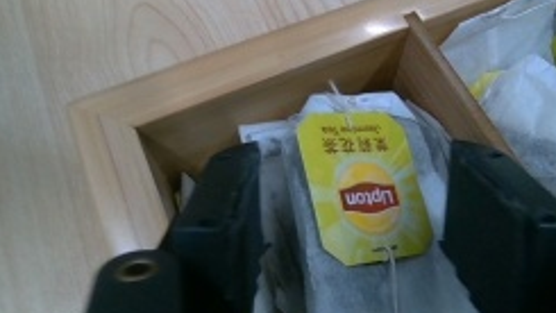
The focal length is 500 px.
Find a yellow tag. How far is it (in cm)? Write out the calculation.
Position in the image: (355, 148)
Endpoints: (347, 113), (382, 259)
Size in pixels = √((382 - 347)² + (259 - 113)²) = 150 px
Physical size ≈ 3.3 cm
Distance from the camera = focal length × physical size / size in pixels = 500 × 3.3 / 150 = 11.0 cm
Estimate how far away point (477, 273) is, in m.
0.077
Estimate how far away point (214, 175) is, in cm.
8.5
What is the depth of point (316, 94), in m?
0.119
